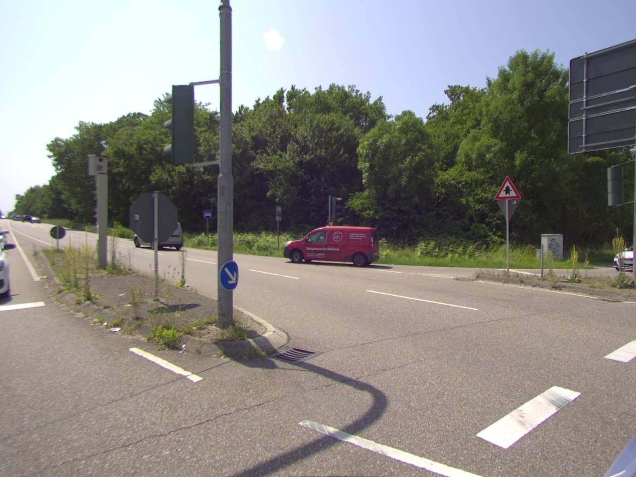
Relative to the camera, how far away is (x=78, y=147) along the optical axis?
58.5 metres

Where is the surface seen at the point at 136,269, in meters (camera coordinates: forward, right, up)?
(12.48, -5.60, -0.92)

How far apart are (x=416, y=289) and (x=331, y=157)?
2237 centimetres

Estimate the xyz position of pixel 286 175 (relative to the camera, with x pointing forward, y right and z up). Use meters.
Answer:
(29.69, -2.35, 4.53)

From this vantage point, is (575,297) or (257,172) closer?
(575,297)

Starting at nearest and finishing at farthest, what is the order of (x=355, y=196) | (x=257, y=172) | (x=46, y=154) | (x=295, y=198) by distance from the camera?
1. (x=355, y=196)
2. (x=295, y=198)
3. (x=257, y=172)
4. (x=46, y=154)

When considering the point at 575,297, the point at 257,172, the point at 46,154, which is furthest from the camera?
the point at 46,154

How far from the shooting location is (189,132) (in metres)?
5.90

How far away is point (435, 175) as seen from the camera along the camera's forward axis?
29.1 m

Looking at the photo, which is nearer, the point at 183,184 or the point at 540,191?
the point at 540,191

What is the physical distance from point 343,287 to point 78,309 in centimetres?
581

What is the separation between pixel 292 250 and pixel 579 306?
12689 millimetres

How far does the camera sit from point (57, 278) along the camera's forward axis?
989cm

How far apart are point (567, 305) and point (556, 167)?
67.3 ft

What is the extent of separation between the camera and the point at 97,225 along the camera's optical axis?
12424 millimetres

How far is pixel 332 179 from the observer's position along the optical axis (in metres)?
33.6

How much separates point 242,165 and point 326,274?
22130 mm

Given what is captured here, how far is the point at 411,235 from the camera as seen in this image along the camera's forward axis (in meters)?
25.2

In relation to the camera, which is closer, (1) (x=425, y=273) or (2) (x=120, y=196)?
(1) (x=425, y=273)

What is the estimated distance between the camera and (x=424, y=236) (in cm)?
2386

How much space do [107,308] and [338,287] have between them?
5.39m

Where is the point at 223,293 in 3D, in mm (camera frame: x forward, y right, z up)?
(9113, -2141, -1204)

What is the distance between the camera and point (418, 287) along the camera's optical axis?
10.4 meters
